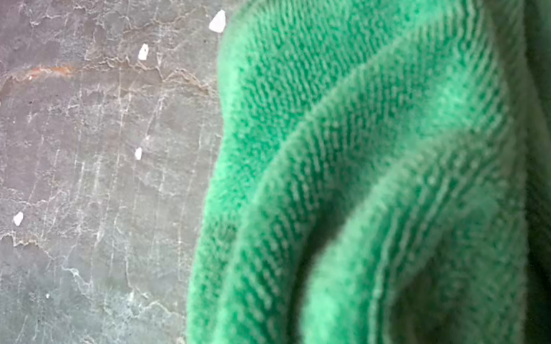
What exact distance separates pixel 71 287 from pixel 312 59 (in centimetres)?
18.1

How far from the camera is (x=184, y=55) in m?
0.21

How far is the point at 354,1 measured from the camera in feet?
0.35

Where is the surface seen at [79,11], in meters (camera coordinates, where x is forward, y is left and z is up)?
(0.285, 0.102, 0.082)

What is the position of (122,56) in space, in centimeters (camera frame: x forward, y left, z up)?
(24.7, 7.0, 5.2)

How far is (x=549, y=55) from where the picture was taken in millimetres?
99

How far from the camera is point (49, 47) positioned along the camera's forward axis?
303 mm

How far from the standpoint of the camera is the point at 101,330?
223 mm

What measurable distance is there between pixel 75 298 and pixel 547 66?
21.7 cm

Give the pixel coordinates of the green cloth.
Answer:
(436, 202)

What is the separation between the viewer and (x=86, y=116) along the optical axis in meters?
0.26

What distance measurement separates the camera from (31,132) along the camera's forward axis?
298 millimetres

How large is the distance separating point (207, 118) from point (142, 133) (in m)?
0.04

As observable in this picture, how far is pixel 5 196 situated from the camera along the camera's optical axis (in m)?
0.31
